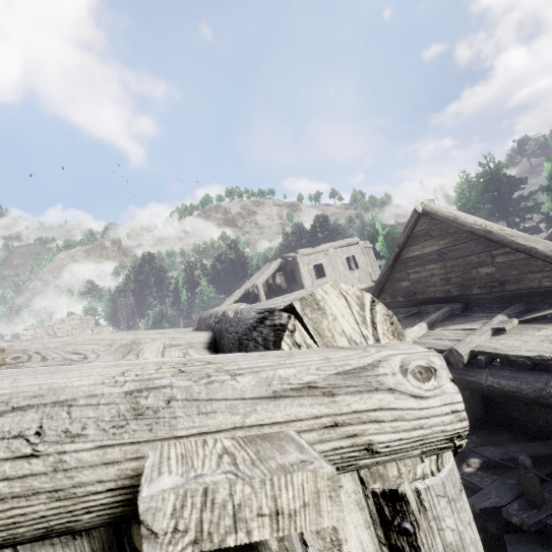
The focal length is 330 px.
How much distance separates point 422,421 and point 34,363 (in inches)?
113

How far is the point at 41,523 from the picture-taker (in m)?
0.73

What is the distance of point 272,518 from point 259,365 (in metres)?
0.44

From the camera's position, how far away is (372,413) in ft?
3.37

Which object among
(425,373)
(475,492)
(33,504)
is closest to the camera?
(33,504)

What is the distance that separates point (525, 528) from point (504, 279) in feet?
16.5

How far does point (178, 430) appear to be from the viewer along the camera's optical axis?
0.84 meters

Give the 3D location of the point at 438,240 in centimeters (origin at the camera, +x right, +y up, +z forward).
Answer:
(468, 101, 969)

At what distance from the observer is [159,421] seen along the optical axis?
0.84 m

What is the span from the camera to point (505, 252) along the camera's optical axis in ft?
26.3

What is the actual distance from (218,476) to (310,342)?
2.06 feet

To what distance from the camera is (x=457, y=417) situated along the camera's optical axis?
3.70 ft

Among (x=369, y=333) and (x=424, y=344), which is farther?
(x=424, y=344)

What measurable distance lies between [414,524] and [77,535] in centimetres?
94

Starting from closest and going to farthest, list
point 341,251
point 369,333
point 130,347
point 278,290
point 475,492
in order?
1. point 369,333
2. point 130,347
3. point 475,492
4. point 341,251
5. point 278,290

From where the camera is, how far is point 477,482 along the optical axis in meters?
6.83

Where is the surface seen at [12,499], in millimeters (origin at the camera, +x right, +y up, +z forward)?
(-600, -510, 706)

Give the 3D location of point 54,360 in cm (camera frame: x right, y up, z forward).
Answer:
(-184, -70, 259)

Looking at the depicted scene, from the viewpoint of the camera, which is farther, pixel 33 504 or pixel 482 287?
pixel 482 287

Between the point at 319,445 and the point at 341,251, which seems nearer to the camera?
the point at 319,445

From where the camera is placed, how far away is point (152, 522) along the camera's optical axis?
1.87ft

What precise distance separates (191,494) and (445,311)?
997 centimetres

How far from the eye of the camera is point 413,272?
10906mm
